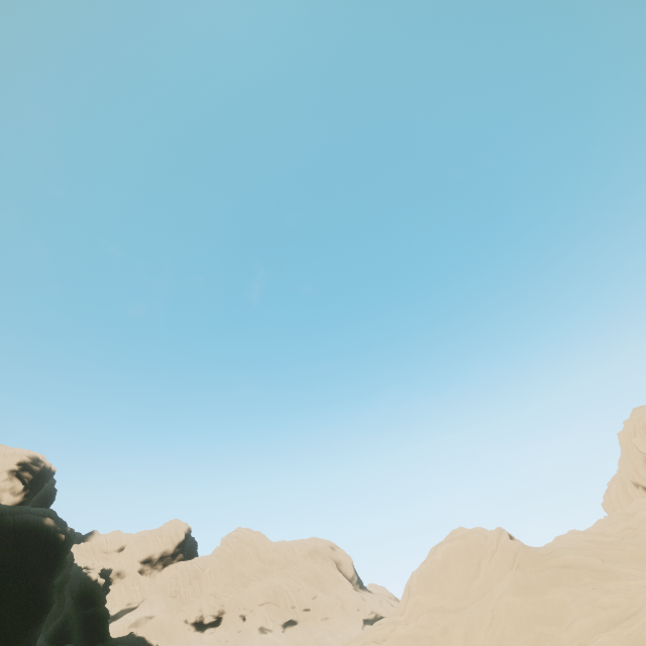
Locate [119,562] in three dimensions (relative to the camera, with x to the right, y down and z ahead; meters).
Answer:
(-49.35, 58.17, 78.38)

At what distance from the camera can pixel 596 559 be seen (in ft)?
48.1

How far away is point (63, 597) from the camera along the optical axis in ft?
115

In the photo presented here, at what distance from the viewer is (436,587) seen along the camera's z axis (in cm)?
2105

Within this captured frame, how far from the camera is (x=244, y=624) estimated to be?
62000mm

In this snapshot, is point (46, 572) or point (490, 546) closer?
point (490, 546)

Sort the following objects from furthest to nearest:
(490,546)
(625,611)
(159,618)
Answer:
(159,618), (490,546), (625,611)

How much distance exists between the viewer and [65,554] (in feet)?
106

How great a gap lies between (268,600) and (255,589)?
13.2ft

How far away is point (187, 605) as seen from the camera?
66375 millimetres

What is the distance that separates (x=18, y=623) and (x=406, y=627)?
97.3 feet

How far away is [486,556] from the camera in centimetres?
1930

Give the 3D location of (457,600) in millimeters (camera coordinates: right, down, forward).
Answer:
(8122, 16701, 19469)

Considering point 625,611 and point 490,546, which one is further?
point 490,546

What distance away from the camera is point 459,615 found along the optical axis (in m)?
17.4

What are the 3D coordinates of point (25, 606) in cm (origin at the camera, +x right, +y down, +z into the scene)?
(-2403, 2289, 2611)

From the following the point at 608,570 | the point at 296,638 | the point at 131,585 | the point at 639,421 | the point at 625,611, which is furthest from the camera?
the point at 131,585

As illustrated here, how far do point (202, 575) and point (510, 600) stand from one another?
274 feet

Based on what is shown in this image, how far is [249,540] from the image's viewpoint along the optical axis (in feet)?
262

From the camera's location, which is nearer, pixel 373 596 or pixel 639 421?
pixel 639 421

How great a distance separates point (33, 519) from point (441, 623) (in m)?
37.7

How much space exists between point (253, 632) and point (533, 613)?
68.8 m

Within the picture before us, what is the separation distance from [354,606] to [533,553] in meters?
59.6
